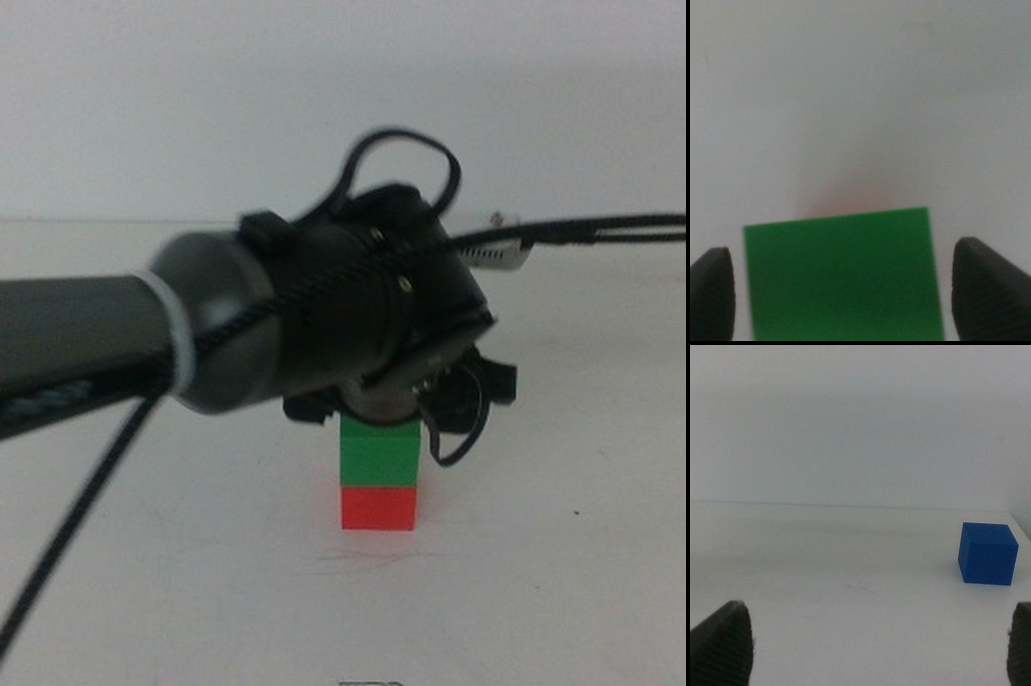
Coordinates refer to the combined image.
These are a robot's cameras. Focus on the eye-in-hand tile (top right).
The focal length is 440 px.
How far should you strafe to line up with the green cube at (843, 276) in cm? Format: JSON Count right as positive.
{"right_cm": -0.2}
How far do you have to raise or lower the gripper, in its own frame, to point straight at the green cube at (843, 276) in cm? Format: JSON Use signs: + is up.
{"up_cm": -0.4}
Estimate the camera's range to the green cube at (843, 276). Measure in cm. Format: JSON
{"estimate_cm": 12.4}
